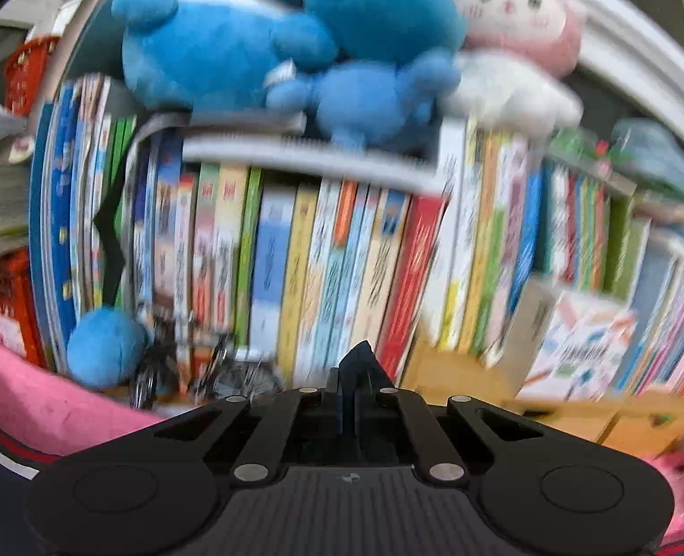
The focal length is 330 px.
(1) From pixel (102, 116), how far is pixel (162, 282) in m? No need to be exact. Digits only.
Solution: 0.16
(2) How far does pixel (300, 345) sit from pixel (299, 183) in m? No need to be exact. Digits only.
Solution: 0.13
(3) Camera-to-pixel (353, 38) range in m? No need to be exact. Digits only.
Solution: 0.22
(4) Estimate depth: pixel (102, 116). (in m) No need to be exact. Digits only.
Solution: 0.20
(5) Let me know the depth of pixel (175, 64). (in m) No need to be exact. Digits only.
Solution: 0.20
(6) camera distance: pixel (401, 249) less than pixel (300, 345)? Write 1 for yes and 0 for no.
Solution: 1
